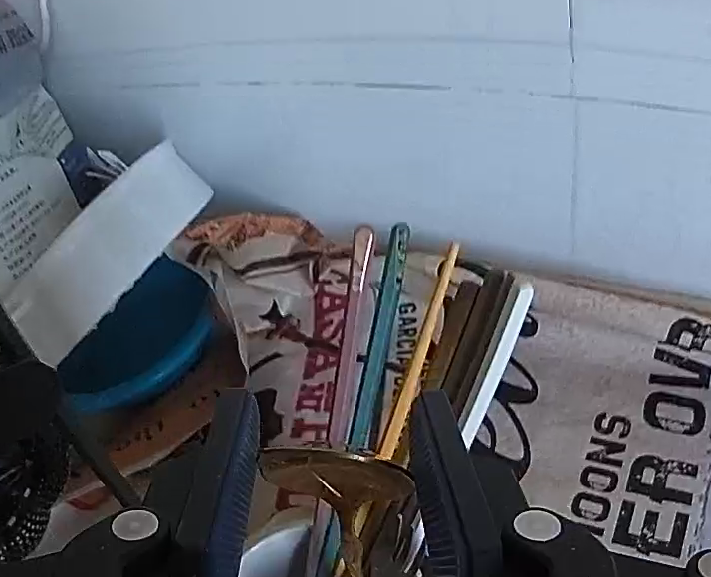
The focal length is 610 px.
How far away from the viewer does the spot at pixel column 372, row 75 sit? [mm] 327 mm
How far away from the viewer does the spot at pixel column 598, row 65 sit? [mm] 266 mm
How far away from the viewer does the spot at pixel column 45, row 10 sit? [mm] 374 mm
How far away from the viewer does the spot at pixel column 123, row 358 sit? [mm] 387 mm
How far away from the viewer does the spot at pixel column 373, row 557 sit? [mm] 221 mm
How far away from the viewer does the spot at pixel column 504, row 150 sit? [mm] 328 mm
